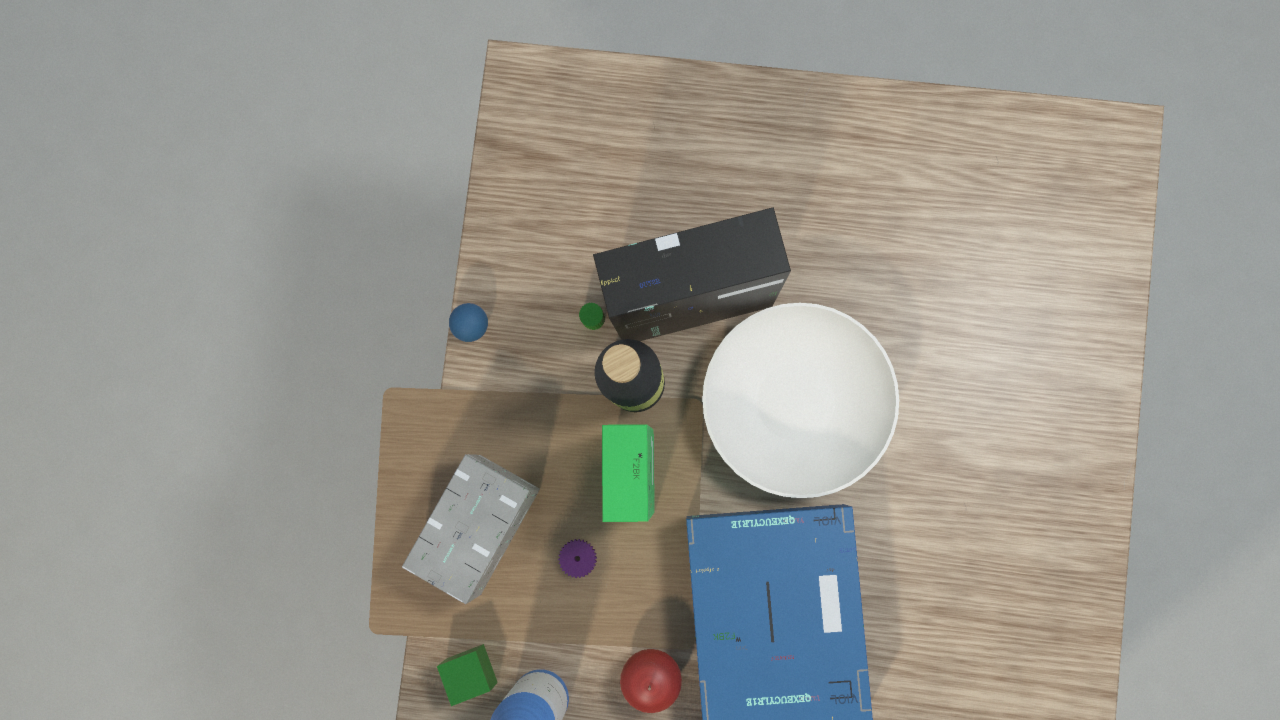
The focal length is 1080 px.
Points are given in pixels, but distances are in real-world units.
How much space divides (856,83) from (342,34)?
52.98 inches

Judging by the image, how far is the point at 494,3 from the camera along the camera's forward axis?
6.972 ft

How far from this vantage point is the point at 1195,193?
2025mm

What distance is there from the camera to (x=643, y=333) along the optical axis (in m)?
1.054

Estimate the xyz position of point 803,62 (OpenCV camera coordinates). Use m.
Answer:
(0.317, -0.576, 2.084)

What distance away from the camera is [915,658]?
1.069 metres

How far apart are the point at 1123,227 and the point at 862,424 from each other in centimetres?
33.7

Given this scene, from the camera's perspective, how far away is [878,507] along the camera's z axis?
42.67 inches

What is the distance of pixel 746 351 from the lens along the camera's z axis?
1086mm

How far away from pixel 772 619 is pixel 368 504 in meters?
1.212

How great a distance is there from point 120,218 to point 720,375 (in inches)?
60.99

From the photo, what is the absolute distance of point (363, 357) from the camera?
207.2cm

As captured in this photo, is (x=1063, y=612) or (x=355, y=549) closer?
(x=1063, y=612)

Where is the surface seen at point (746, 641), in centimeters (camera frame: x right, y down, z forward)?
(10.1, 26.6, 101.6)

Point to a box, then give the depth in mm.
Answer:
[627, 473], 931 mm

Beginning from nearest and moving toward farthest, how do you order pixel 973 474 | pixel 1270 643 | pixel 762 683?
1. pixel 762 683
2. pixel 973 474
3. pixel 1270 643

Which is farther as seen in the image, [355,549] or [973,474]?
[355,549]

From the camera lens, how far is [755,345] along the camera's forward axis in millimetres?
1087

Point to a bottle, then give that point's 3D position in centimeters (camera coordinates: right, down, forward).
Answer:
(630, 375), at (-0.8, 1.3, 87.3)
